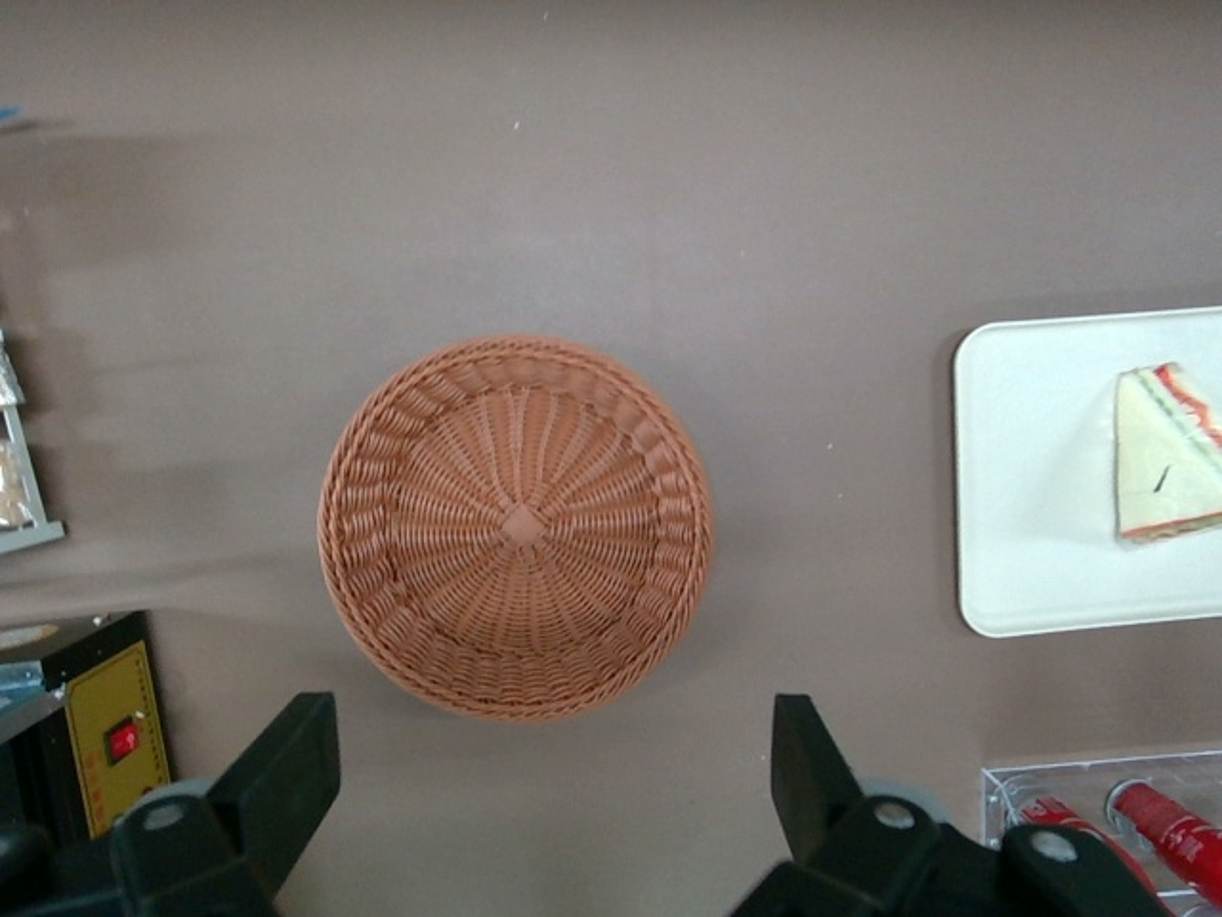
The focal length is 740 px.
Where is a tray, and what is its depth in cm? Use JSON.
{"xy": [1032, 478], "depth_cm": 62.1}
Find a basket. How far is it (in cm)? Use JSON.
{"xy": [516, 526], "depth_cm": 59.5}
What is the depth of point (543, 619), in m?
0.601
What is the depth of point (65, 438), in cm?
58.1
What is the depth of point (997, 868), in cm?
9.8
